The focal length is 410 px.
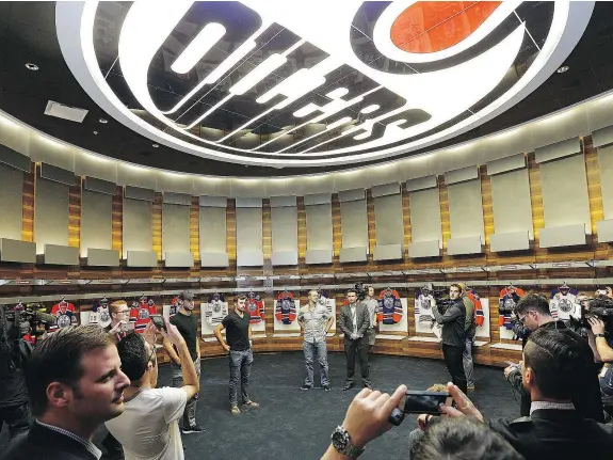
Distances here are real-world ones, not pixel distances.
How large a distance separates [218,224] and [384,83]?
616 centimetres

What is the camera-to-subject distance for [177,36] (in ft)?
13.5

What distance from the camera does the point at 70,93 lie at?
5.12 meters

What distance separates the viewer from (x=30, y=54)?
13.9 feet

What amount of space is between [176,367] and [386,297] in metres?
5.81

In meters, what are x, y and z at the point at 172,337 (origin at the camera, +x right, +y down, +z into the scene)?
(-0.69, 0.55, 2.07)

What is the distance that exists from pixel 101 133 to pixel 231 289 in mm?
4665

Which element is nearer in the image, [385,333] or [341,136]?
[341,136]

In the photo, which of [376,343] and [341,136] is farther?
[376,343]

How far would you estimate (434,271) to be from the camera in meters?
8.74

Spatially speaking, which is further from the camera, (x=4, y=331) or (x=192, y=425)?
(x=192, y=425)

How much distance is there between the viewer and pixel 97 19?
3.75m

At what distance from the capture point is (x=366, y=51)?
14.9 feet

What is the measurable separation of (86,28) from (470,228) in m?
7.37

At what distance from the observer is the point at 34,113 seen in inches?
227

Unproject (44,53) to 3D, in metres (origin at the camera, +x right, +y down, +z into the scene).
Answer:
(-2.78, -1.86, 4.22)

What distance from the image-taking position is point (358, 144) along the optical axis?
308 inches

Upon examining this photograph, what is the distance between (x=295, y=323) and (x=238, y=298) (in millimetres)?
4571

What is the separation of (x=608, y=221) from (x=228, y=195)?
7.79 meters

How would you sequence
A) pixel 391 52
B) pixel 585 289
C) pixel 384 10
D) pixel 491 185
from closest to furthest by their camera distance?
pixel 384 10 < pixel 391 52 < pixel 585 289 < pixel 491 185

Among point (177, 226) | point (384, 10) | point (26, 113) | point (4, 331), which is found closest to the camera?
point (4, 331)

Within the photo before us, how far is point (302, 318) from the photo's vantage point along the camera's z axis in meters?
6.35

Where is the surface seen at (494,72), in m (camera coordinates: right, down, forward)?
(2.36, -1.99, 5.24)
